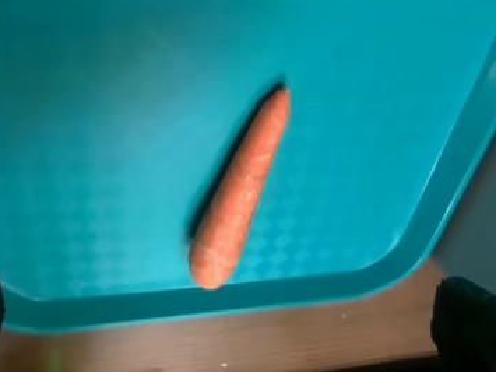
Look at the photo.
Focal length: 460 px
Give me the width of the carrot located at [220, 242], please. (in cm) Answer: 2.1
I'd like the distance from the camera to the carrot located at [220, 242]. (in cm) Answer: 25.2
